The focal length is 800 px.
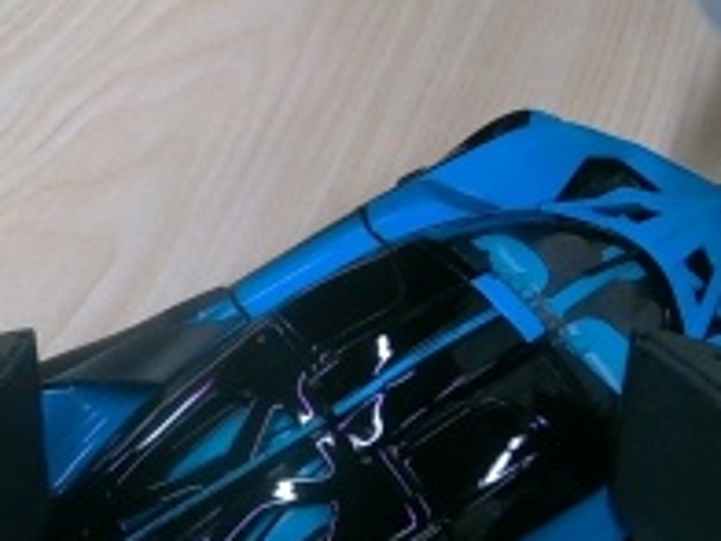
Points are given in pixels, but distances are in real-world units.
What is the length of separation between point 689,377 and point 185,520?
5.2 cm

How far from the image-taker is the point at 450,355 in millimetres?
92

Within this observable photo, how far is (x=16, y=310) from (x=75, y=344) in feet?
0.047

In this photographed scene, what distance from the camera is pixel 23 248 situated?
151 mm

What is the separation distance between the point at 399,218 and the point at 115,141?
0.269 ft

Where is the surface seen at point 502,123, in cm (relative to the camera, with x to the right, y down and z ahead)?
(2.2, -2.3, 13.2)

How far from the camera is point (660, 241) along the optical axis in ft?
0.393

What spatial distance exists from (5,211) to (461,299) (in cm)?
10.3

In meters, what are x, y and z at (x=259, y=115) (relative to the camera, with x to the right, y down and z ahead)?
(-0.023, -0.034, 0.177)

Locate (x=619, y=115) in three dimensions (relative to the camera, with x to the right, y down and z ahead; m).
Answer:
(0.055, -0.033, 0.184)

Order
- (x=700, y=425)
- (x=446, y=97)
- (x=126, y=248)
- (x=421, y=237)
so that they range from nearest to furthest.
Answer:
(x=700, y=425) → (x=421, y=237) → (x=126, y=248) → (x=446, y=97)

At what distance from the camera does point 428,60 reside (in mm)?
191

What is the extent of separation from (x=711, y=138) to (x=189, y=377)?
0.136m

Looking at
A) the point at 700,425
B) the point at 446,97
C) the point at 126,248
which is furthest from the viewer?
the point at 446,97

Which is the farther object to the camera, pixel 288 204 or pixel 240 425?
pixel 288 204

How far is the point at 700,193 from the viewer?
130 mm

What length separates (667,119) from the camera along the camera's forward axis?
0.184 m

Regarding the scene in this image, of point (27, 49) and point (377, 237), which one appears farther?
point (27, 49)

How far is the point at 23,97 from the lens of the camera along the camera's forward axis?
17.5 cm

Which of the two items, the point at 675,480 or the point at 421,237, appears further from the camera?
the point at 421,237

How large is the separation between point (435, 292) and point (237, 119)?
0.299 feet

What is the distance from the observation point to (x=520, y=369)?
95 mm

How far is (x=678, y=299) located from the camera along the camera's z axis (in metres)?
0.113
